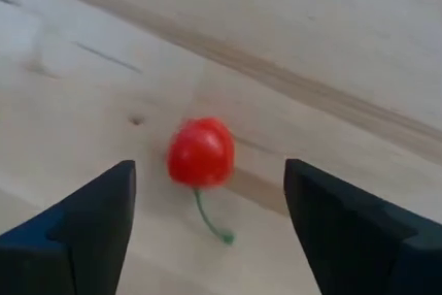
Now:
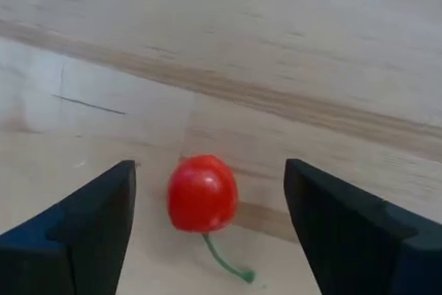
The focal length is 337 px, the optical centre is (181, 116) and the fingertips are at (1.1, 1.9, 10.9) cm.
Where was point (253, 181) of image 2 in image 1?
[247, 149]
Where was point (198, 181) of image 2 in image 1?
[200, 140]
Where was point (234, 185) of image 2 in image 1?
[232, 149]
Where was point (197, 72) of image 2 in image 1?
[211, 40]
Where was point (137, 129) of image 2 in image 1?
[148, 86]
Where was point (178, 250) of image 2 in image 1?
[170, 207]
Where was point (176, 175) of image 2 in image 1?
[179, 134]
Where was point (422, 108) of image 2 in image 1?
[414, 105]
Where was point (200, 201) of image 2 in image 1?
[199, 159]
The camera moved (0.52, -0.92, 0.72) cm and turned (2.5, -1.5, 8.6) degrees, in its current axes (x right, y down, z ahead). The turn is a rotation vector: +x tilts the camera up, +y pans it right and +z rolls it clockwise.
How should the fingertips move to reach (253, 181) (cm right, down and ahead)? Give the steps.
Match in image 1: (247, 149)
Lens distortion: small
Corrected for the turn = (247, 149) rotated by (-2.5, 1.5, -8.6) degrees = (262, 153)
Parallax in y = 153 - 181 = -28 px
Pixels from centre = 153 - 116 = 37 px
Depth = (focal length * move down - pixels from centre * move ahead) / parallax = (337 * (-0.92) - 37 * 0.72) / (-28) = (-310.04 - 26.64) / (-28) = -336.68 / (-28) = 12.0 cm
Right of the camera = (x - centre x) * depth / focal length = (253 - 181) * 12.0 / 337 = 2.6 cm
Down from the camera = (y - centre y) * depth / focal length = (181 - 116) * 12.0 / 337 = 2.3 cm
From the fingertips = (right, down, depth) - fingertips = (2.6, 2.3, 12.0) - (1.1, 1.9, 10.9) = (1.5, 0.4, 1.1) cm
Between the fingers? maybe
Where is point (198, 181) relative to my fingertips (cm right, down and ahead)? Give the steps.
Match in image 1: (200, 140)
Lens distortion: small
Corrected for the turn = (200, 140) rotated by (-2.5, 1.5, -8.6) degrees = (213, 151)
Parallax in y = 151 - 181 = -30 px
Pixels from centre = 151 - 116 = 35 px
Depth = (focal length * move down - pixels from centre * move ahead) / parallax = (337 * (-0.92) - 35 * 0.72) / (-30) = (-310.04 - 25.2) / (-30) = -335.24 / (-30) = 11.2 cm
Right of the camera = (x - centre x) * depth / focal length = (198 - 181) * 11.2 / 337 = 0.6 cm
Down from the camera = (y - centre y) * depth / focal length = (181 - 116) * 11.2 / 337 = 2.2 cm
From the fingertips = (right, down, depth) - fingertips = (0.6, 2.2, 11.2) - (1.1, 1.9, 10.9) = (-0.5, 0.3, 0.3) cm
Between the fingers? yes
